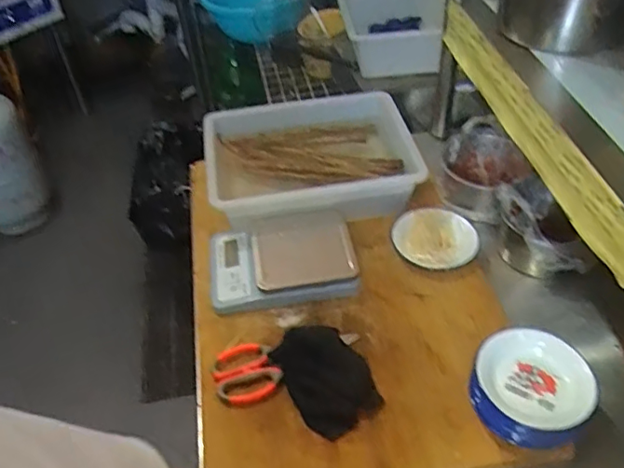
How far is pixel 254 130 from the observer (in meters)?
1.07

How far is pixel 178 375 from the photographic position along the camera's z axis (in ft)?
5.54

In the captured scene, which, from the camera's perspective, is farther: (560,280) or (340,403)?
(560,280)

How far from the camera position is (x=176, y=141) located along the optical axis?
5.479 ft

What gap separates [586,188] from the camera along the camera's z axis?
2.087 ft

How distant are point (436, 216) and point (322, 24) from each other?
99.0cm

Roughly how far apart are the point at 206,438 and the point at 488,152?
0.71 meters

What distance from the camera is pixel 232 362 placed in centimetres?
75.9

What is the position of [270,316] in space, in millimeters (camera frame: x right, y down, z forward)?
(-61, 121, 820)

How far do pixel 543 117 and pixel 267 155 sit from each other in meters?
0.48

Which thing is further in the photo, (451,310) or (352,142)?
(352,142)

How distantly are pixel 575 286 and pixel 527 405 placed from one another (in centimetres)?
28.5

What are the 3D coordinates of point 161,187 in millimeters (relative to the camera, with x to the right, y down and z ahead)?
(-412, -126, 1533)

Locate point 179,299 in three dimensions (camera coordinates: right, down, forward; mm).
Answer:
(-403, 199, 1700)

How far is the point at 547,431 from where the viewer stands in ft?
2.13

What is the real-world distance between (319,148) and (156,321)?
0.99m

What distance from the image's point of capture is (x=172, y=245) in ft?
5.31

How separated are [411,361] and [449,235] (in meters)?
0.26

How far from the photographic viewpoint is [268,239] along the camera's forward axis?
87.5 centimetres

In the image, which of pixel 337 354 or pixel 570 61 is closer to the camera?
pixel 337 354

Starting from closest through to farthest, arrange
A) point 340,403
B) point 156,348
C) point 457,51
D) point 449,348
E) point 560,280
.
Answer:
point 340,403 → point 449,348 → point 560,280 → point 457,51 → point 156,348

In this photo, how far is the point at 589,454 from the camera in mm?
725

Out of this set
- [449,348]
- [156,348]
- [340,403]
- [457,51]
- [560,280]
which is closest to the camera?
[340,403]
